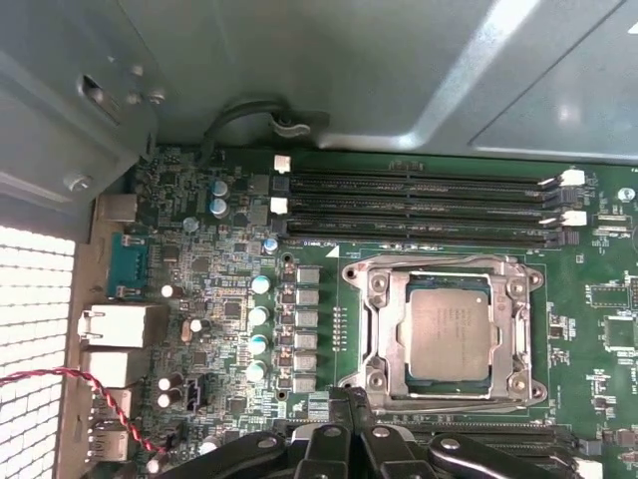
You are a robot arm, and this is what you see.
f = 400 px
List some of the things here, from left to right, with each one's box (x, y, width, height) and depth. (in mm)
green computer motherboard: [119, 147, 519, 332], 196 mm
silver cylindrical capacitor: [147, 452, 22, 22], 176 mm
silver cylindrical capacitor: [158, 372, 25, 19], 182 mm
silver cylindrical capacitor: [158, 388, 24, 20], 178 mm
silver cylindrical capacitor: [160, 284, 24, 14], 183 mm
silver cylindrical capacitor: [189, 319, 22, 14], 182 mm
silver cylindrical capacitor: [198, 435, 23, 20], 181 mm
black cable: [198, 100, 91, 66], 160 mm
silver cylindrical capacitor: [209, 198, 20, 21], 193 mm
silver cylindrical capacitor: [211, 180, 18, 19], 194 mm
silver cylindrical capacitor: [245, 360, 22, 22], 184 mm
silver cylindrical capacitor: [247, 334, 21, 21], 185 mm
silver cylindrical capacitor: [248, 306, 21, 21], 187 mm
silver cylindrical capacitor: [251, 275, 20, 19], 189 mm
black RAM slot: [286, 215, 271, 32], 201 mm
black RAM slot: [289, 194, 271, 33], 201 mm
black RAM slot: [295, 169, 249, 21], 204 mm
metal CPU socket bracket: [339, 254, 208, 160], 193 mm

